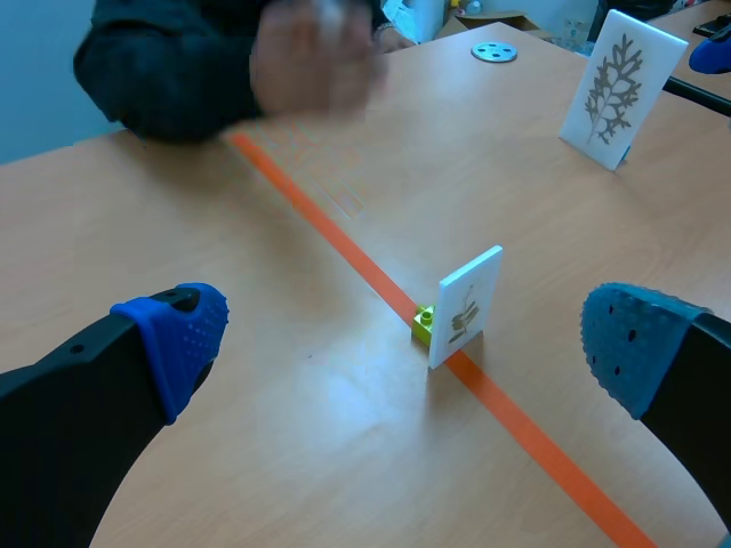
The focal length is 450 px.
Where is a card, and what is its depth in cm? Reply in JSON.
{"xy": [635, 56], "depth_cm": 45.5}
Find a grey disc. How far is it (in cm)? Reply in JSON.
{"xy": [493, 51], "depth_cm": 68.0}
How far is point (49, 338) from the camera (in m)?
0.355
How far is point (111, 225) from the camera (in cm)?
43.7
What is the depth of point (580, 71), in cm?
64.3
